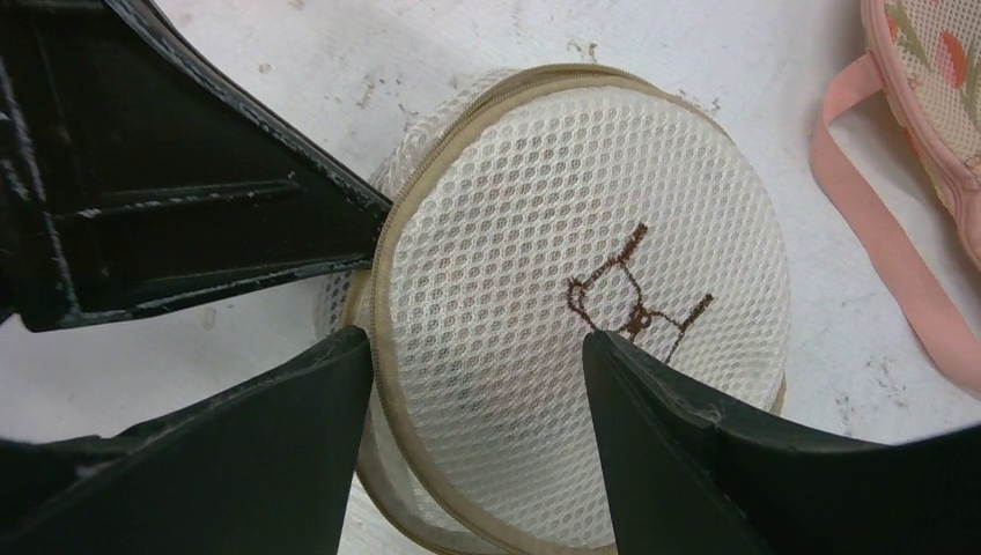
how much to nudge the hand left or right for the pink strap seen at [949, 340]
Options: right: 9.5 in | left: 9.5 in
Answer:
right: 9.5 in
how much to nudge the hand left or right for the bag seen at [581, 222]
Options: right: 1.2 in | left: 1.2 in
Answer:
right: 1.2 in
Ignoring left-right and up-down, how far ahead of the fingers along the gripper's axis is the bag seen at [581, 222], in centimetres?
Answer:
2.2 cm
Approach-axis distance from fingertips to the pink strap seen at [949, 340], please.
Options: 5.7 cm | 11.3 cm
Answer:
5.7 cm
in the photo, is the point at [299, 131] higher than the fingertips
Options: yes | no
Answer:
yes
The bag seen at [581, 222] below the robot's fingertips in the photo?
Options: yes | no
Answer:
no
